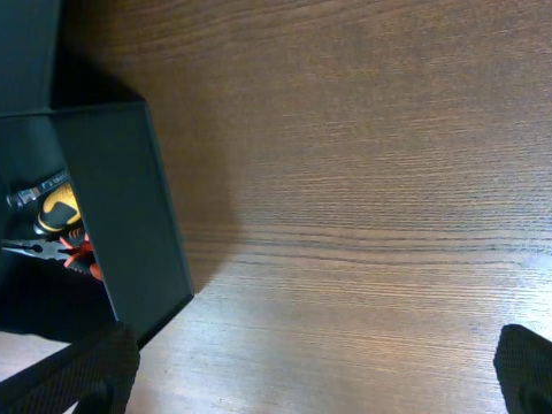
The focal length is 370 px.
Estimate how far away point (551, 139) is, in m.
0.22
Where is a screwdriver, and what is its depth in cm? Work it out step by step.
Position in the image: (58, 216)
Opposite edges: (47, 198), (64, 226)
Apparent span = sqrt((64 - 47)**2 + (226 - 198)**2) = 33 px
Real span ~ 2.9 cm
Distance = focal length * real span / apparent span = 370 * 2.9 / 33 = 32.5 cm
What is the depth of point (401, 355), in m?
0.31
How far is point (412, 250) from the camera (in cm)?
27.1
